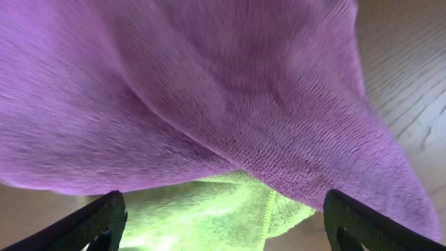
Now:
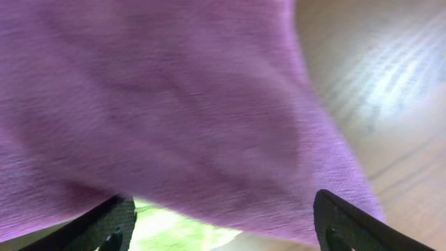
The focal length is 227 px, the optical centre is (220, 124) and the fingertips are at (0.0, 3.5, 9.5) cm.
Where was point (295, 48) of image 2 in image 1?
[358, 69]
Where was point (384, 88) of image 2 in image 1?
[438, 110]
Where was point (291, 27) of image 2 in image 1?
[357, 53]
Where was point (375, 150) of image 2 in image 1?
[428, 167]
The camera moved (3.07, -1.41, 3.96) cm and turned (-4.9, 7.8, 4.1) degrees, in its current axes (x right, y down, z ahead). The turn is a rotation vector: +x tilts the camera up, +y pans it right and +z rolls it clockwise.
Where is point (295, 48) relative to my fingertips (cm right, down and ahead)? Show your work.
In image 1: (358, 69)
Lens distortion: small
Corrected for the turn = (358, 69) rotated by (4.9, -7.8, -4.1) degrees = (317, 44)
Disparity in x = 317 - 295 = 22 px
Pixels from centre = 317 - 220 = 97 px
Depth = (focal length * move right - pixels from centre * move ahead) / disparity = (227 * 3.07 - 97 * 3.96) / 22 = (696.89 - 384.12) / 22 = 312.77 / 22 = 14.2 cm
Right of the camera = (x - centre x) * depth / focal length = (295 - 220) * 14.2 / 227 = 4.7 cm
Down from the camera = (y - centre y) * depth / focal length = (48 - 124) * 14.2 / 227 = -4.8 cm
Offset = (right, down, depth) - fingertips = (4.7, -4.8, 14.2) - (0.0, 3.5, 9.5) = (4.7, -8.3, 4.7) cm
Between the fingers? no
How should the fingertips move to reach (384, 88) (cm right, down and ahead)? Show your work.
In image 1: (438, 110)
Lens distortion: small
Corrected for the turn = (438, 110) rotated by (4.9, -7.8, -4.1) degrees = (385, 80)
Disparity in y = 80 - 88 = -8 px, too small to triangulate
Estimated depth: about 18.6 cm
Right of the camera: about 13.6 cm
Down from the camera: about -2.9 cm
Offset = (right, down, depth) - fingertips = (13.6, -2.9, 18.6) - (0.0, 3.5, 9.5) = (13.6, -6.4, 9.1) cm
Between the fingers? no
